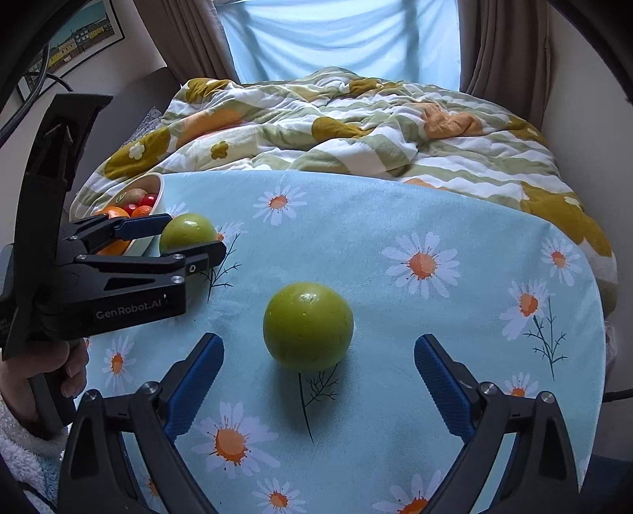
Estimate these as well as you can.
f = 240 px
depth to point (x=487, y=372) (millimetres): 123
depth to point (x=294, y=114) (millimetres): 668
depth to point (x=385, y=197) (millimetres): 215
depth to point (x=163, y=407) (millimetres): 60
